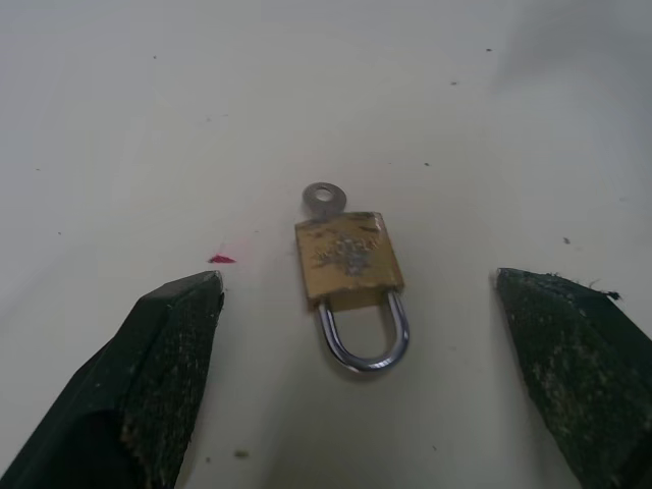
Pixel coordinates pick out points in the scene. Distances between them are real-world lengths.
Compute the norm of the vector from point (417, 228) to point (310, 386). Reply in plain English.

I'd say 5.4 centimeters.

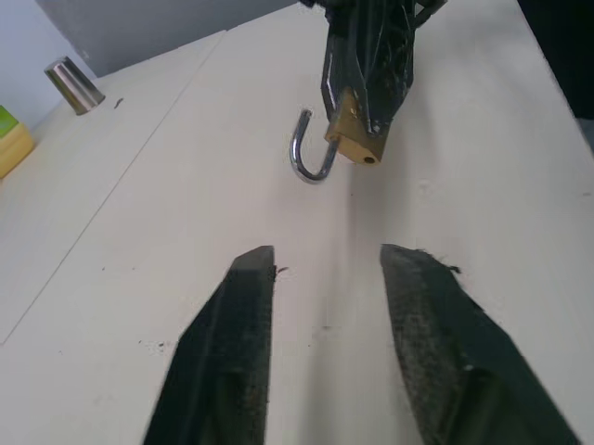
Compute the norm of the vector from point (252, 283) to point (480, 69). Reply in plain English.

I'd say 25.1 centimeters.

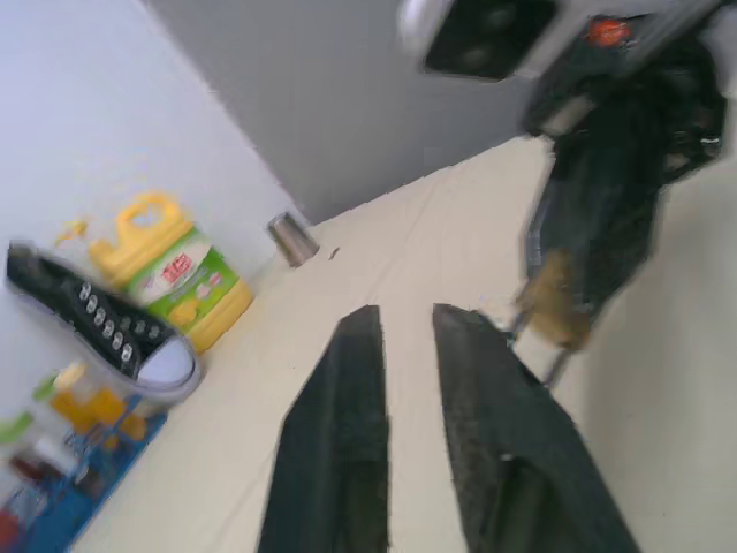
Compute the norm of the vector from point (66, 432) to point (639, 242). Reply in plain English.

I'd say 68.1 centimeters.

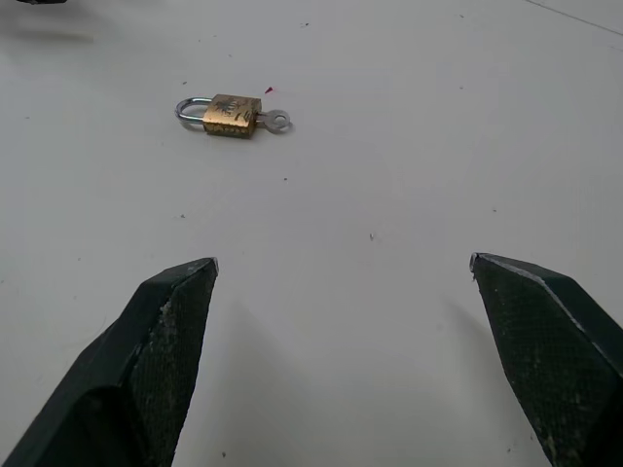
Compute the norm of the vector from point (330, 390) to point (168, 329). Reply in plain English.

I'd say 5.6 centimeters.

